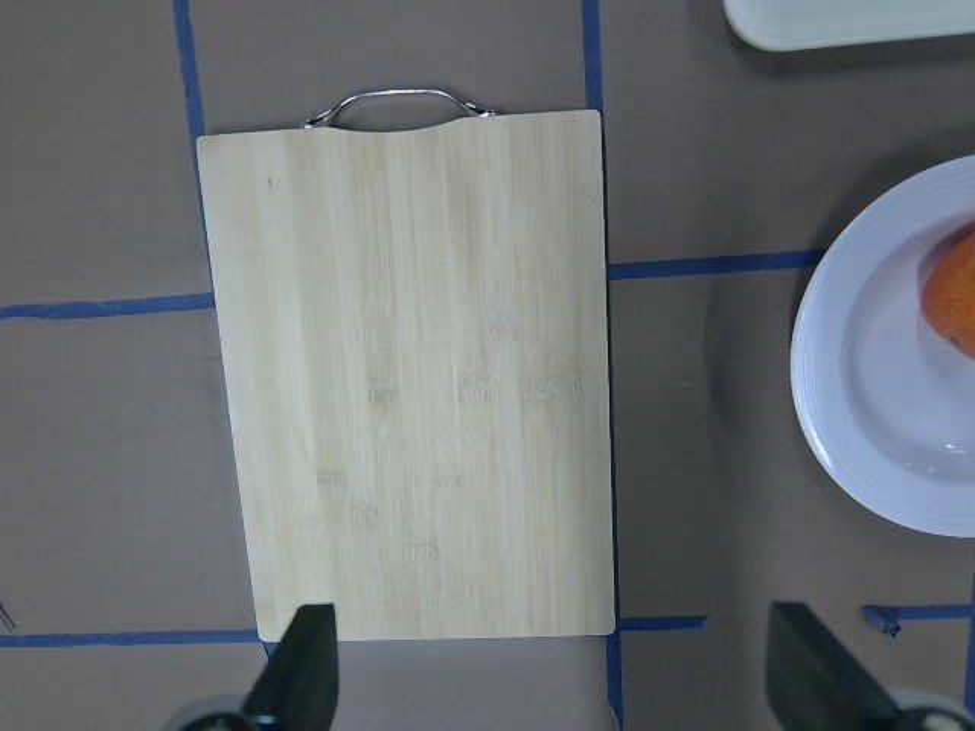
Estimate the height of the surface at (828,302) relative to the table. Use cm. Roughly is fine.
3 centimeters.

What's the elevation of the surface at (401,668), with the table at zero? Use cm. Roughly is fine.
0 centimeters.

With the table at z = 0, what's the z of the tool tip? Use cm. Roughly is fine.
29 centimeters.

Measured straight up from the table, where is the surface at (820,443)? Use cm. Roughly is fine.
3 centimeters.

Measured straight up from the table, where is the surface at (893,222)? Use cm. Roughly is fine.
3 centimeters.

